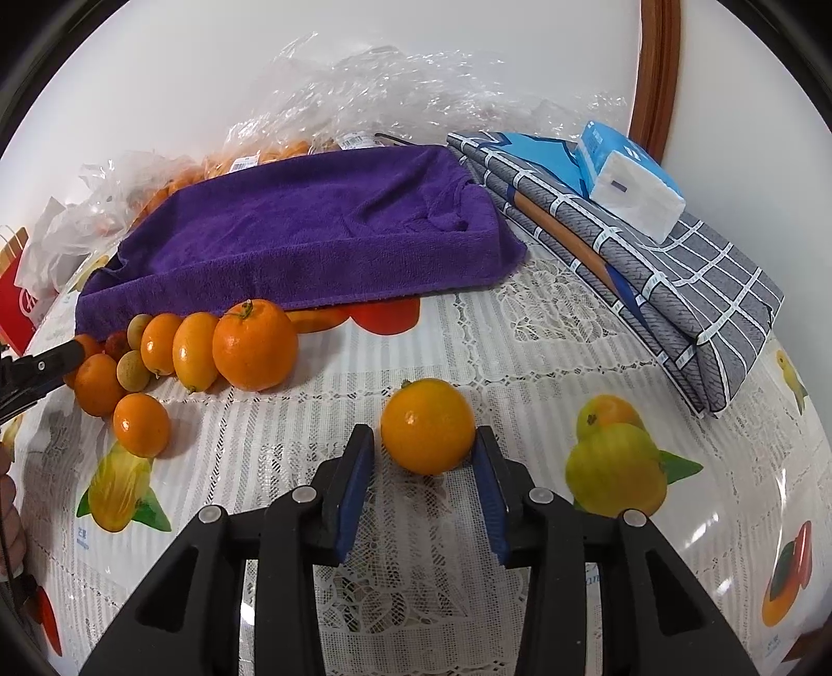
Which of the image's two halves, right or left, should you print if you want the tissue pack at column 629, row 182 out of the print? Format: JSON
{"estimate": "left"}
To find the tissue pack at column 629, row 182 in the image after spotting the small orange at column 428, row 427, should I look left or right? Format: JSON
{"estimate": "right"}
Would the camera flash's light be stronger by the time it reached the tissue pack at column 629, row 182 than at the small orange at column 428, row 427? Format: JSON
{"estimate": "no"}
